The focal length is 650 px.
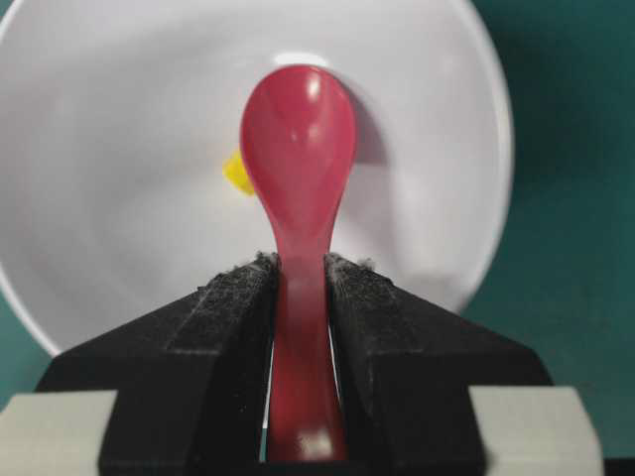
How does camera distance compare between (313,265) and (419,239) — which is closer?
(313,265)

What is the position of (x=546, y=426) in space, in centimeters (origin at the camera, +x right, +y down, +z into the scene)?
(2.7, 2.1, 7.5)

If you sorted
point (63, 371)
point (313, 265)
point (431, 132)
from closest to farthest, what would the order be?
point (63, 371), point (313, 265), point (431, 132)

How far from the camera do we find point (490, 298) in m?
0.239

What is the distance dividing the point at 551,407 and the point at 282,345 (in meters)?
0.080

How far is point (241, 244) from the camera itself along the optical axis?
23.4 centimetres

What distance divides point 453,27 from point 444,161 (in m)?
0.040

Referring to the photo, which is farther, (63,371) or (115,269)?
(115,269)

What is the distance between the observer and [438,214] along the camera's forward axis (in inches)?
7.91

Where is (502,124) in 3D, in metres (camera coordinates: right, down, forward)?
(0.051, -0.033, 0.175)

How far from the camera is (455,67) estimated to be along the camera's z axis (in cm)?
18.5

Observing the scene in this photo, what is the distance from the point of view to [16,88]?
7.62 inches

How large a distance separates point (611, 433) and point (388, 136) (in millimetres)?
136

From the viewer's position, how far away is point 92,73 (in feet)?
0.688

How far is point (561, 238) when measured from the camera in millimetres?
237

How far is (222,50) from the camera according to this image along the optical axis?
8.68 inches

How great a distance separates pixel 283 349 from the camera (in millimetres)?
148

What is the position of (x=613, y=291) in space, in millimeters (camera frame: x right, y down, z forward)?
(110, 16, 235)

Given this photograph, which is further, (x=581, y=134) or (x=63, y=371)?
(x=581, y=134)

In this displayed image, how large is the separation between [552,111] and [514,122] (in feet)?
0.046

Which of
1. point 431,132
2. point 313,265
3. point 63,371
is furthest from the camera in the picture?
point 431,132

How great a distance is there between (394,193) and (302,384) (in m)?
0.094

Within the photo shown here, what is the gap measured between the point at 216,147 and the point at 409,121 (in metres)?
0.071
